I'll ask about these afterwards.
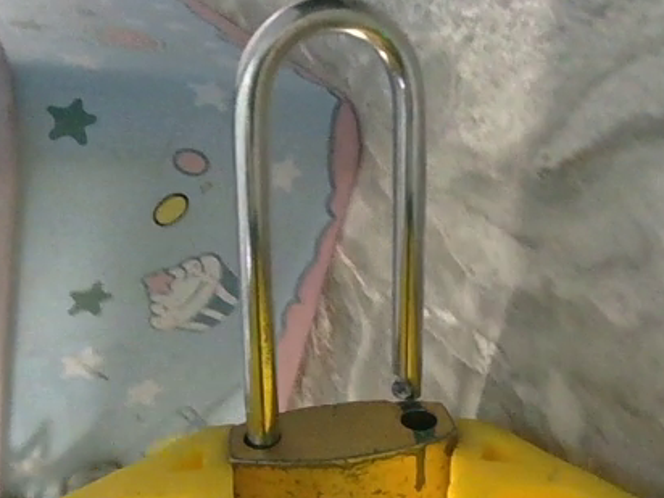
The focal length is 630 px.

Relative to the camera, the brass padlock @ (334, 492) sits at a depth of 0.076 meters.
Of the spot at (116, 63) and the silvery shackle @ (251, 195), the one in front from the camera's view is the silvery shackle @ (251, 195).
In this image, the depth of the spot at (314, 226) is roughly 0.118 meters.
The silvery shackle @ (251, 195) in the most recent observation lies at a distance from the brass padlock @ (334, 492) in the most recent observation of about 0.037 meters.
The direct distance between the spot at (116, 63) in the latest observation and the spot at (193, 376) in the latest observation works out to 0.058 meters.
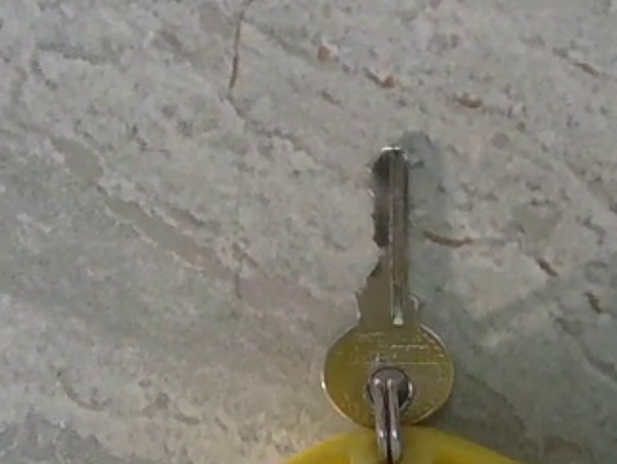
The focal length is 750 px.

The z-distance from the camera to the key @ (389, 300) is 0.093 meters.
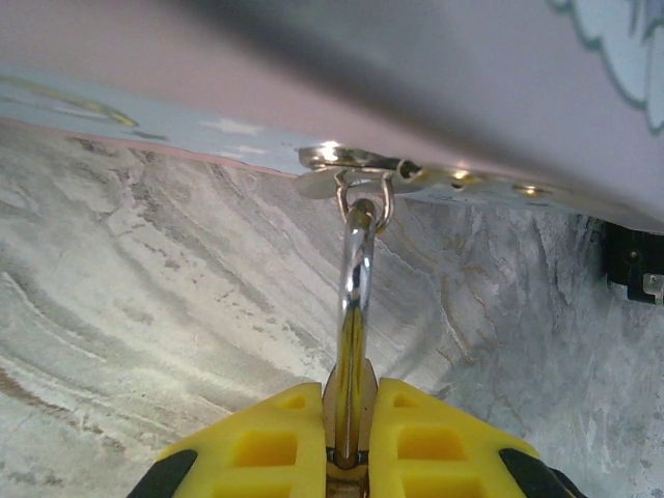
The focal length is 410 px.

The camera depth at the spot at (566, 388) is 0.262 meters.
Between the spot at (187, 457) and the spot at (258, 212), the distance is 0.056 meters.
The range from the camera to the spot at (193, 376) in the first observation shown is 0.119 meters.
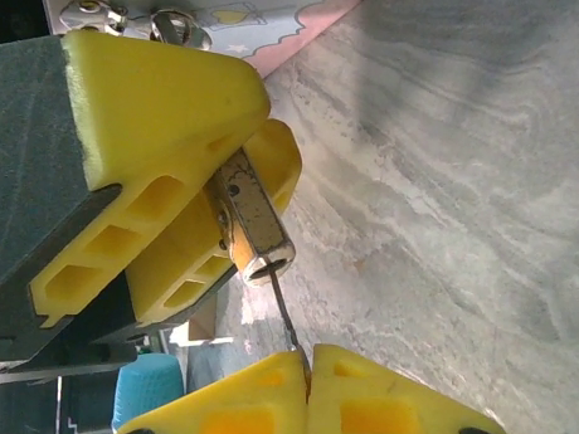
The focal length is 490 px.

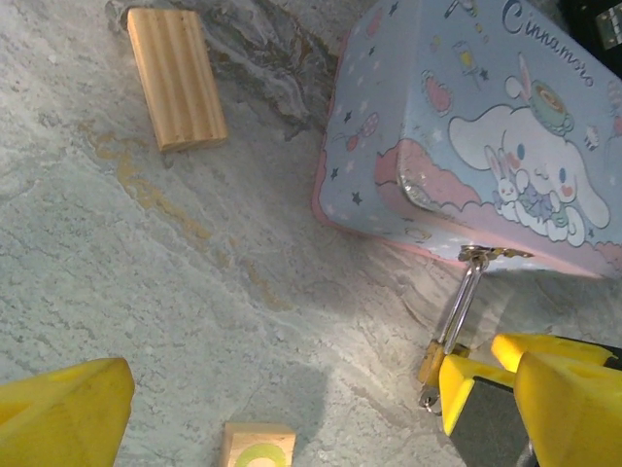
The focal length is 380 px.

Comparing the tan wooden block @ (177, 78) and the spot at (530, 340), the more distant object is the spot at (530, 340).
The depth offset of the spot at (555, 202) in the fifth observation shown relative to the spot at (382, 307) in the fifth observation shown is -0.033 meters.
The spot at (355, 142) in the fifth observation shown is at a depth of 0.179 meters.
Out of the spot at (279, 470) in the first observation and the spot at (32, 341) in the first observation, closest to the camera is the spot at (279, 470) in the first observation.
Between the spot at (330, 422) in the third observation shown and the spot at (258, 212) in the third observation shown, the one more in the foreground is the spot at (330, 422) in the third observation shown.
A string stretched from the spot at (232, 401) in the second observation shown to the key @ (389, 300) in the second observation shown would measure 0.025 meters.
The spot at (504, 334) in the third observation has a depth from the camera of 0.193 meters.
